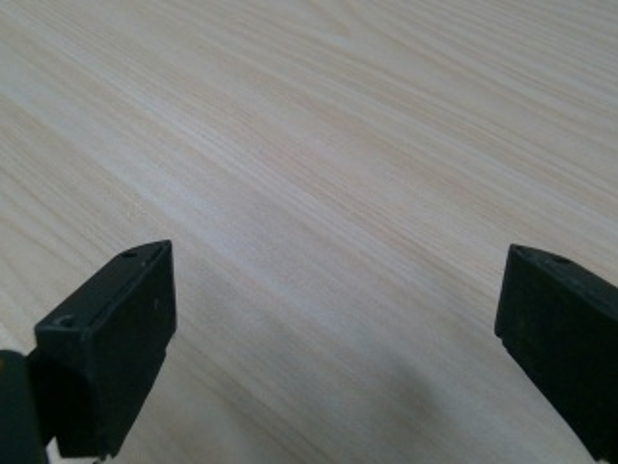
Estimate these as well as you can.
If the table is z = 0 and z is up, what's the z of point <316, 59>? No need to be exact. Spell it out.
Zero centimetres.
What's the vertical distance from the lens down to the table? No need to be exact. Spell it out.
Twelve centimetres.
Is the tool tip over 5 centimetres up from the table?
No.
